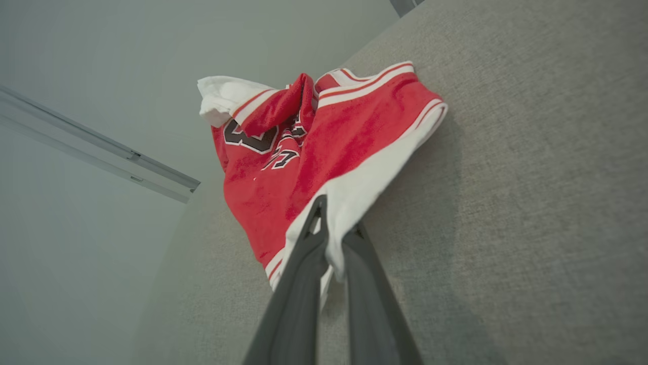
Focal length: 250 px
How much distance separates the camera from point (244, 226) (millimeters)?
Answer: It's roughly 221 mm from the lens.
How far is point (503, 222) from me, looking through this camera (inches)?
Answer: About 4.5 in.
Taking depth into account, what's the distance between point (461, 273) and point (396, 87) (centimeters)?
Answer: ~13.0 cm
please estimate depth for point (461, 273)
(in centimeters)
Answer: About 11.7 cm from the camera.
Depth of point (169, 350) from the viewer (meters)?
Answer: Roughly 0.304 m.
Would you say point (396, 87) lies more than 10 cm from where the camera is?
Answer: Yes
